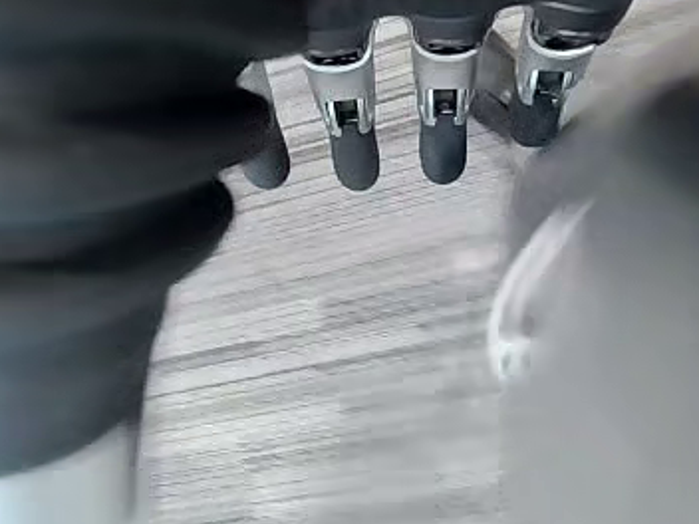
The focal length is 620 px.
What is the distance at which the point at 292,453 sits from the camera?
757 millimetres

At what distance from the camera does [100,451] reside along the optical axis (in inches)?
2.96

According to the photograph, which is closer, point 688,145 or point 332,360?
point 688,145

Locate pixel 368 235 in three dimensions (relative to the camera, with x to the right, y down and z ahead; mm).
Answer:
(21, -30, 693)

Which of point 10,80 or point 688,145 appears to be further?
point 688,145

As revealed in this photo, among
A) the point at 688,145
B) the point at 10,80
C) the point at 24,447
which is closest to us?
the point at 10,80

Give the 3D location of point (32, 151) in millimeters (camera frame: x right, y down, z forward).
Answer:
(-24, -9, 50)

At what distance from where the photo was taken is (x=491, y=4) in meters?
0.078

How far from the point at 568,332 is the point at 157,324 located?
0.144 metres

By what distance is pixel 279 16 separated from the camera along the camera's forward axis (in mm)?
55

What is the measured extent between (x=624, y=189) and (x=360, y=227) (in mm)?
527

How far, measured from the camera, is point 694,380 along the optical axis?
0.161m

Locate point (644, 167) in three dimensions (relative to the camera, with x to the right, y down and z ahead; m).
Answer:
(0.082, -0.026, 0.167)

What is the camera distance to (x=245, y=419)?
0.771 meters

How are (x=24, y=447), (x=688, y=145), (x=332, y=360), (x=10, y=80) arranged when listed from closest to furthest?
(x=10, y=80) < (x=24, y=447) < (x=688, y=145) < (x=332, y=360)

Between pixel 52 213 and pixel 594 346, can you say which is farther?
pixel 594 346

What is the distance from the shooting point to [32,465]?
7.2cm

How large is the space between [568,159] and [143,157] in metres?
0.201

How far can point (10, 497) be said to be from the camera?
7.2 cm

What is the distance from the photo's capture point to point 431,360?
2.259ft

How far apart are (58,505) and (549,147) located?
21.8 centimetres

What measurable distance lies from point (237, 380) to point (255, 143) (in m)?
0.730

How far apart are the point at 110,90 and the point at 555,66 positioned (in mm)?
104
